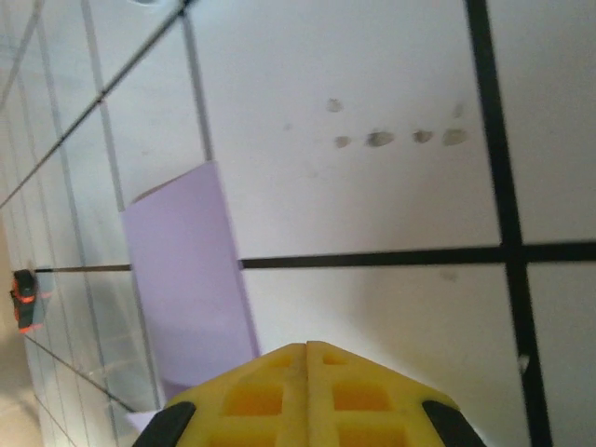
Measure the straight-line distance from the paper at pixel column 182, row 279 to point column 137, row 182. I need it in centimeters. 6.0 cm.
Of the paper at pixel column 182, row 279 and point column 107, row 418, which lies nearer to the camera? The paper at pixel column 182, row 279.
Tell me if point column 263, row 94 is beyond 5.3 cm from the camera. (yes/no) Yes.
How much deeper does point column 122, row 346 sit in the image than point column 151, row 339? I need it in centimeters. 3.9 cm.
Determine whether point column 80, row 431 is positioned farther from the camera than point column 399, row 304. (yes/no) Yes.
From this vantage point, how far off is point column 137, row 182? I need it in centimeters. 19.2 cm.
